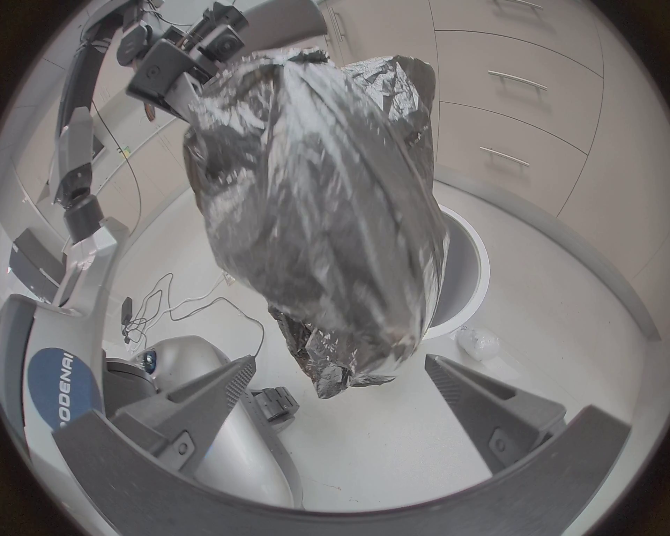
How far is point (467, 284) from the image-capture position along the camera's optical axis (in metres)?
0.217

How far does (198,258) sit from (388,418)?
1008 millimetres

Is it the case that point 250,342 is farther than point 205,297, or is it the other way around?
point 205,297

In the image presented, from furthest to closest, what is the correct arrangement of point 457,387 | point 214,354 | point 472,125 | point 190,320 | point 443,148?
point 190,320, point 443,148, point 472,125, point 214,354, point 457,387

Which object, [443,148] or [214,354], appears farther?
[443,148]

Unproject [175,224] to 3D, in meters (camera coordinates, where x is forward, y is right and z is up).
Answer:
(1.158, -1.309, 0.351)

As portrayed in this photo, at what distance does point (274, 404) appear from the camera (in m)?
0.268

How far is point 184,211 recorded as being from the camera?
1.256 metres

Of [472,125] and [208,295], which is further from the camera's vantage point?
[208,295]

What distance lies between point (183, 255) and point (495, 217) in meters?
1.473

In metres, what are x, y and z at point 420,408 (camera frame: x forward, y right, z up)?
(0.295, 0.177, -0.294)

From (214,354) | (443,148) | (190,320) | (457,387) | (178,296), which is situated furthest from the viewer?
(178,296)

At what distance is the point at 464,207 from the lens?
1.819 feet

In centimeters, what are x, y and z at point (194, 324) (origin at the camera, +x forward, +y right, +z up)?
(55.6, -52.8, -21.5)

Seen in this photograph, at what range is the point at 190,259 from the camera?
796 mm

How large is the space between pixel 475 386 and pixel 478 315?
1.421ft

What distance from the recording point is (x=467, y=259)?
0.745 feet

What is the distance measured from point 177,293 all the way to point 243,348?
0.532 m

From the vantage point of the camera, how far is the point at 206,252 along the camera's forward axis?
2.576ft

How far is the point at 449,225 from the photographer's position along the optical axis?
250 millimetres

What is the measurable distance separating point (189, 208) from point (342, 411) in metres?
1.768

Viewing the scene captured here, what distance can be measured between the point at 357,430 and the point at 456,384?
1.241 feet

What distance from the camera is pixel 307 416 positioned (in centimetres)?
33.7
